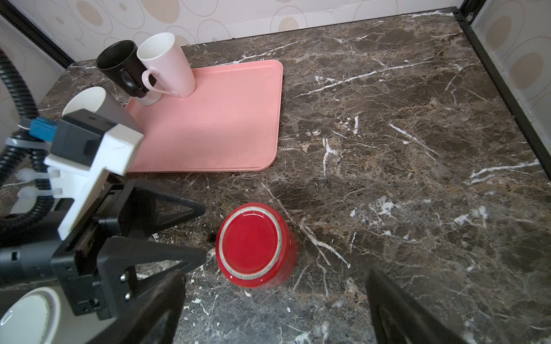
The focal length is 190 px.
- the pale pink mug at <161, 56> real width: 0.094 metres
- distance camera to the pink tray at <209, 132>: 0.396 metres
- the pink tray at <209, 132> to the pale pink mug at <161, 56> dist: 0.153 metres
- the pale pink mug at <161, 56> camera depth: 0.363 metres
